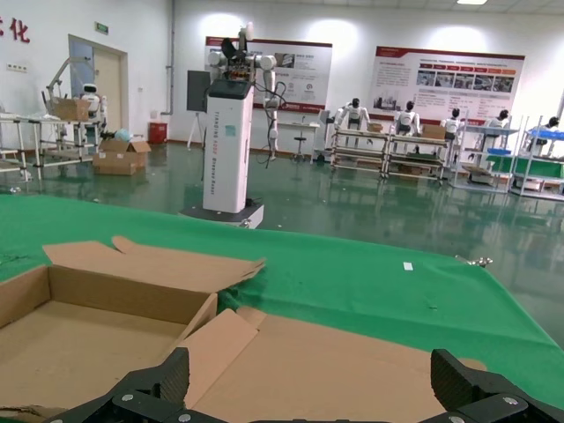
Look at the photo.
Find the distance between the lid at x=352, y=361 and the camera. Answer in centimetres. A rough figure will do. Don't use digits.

forty-one centimetres

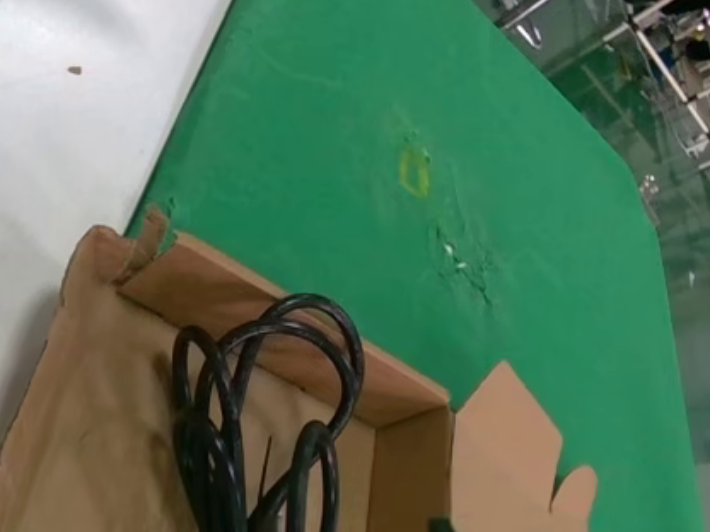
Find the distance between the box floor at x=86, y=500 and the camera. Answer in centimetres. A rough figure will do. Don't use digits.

twenty-five centimetres

